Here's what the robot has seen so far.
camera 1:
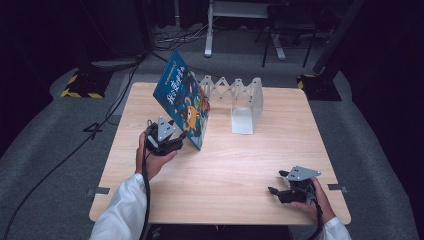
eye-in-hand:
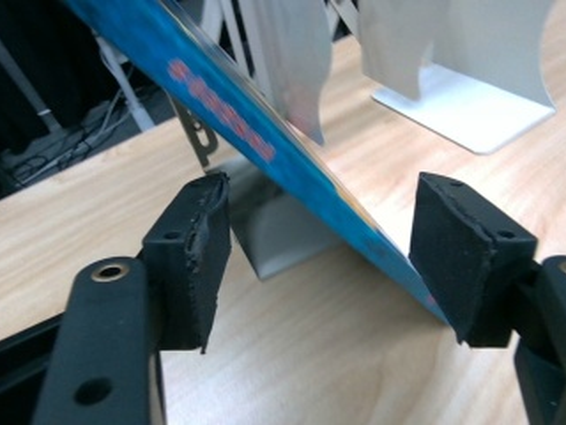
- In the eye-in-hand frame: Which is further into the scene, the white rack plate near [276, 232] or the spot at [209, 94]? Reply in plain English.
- Looks like the white rack plate near [276, 232].
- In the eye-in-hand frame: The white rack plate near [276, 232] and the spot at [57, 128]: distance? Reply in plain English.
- Roughly 2046 millimetres.
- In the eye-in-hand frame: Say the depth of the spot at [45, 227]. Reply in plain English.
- It's roughly 337 millimetres from the lens.
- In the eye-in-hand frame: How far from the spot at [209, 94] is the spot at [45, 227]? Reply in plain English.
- Around 328 millimetres, point to point.
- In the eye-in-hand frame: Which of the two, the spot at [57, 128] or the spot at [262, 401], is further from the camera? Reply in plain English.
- The spot at [57, 128].
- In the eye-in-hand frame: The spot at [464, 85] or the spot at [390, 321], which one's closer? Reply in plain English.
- The spot at [390, 321] sits closer.
